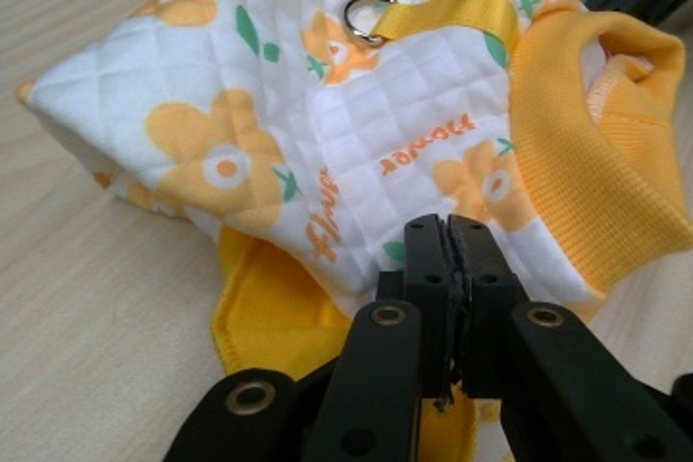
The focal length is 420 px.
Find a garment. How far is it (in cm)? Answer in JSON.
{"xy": [385, 124], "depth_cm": 11.1}
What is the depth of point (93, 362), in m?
0.10
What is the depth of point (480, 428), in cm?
8.8
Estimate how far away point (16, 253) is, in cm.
11.1
